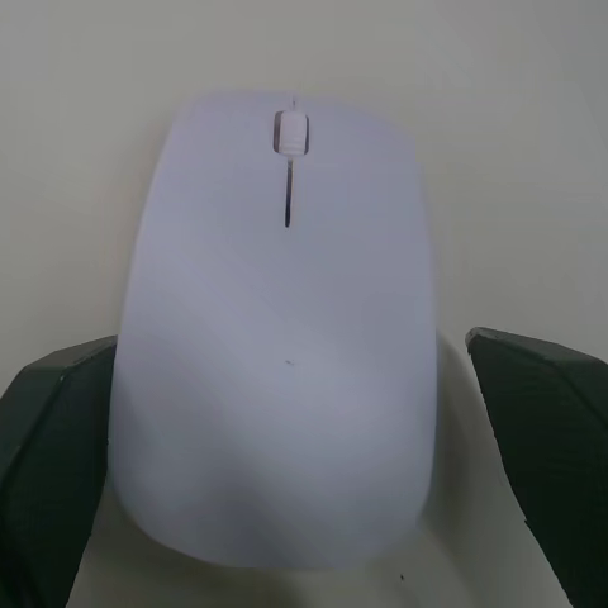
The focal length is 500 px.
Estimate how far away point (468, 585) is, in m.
0.081
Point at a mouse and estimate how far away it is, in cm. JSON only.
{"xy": [274, 398], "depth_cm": 8.1}
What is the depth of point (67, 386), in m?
0.072
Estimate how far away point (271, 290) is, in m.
0.089
